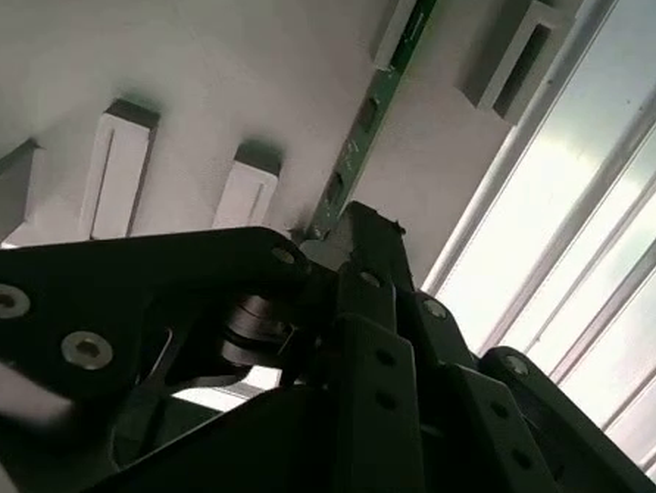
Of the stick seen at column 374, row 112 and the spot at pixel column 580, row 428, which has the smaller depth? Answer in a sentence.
The spot at pixel column 580, row 428 is closest.
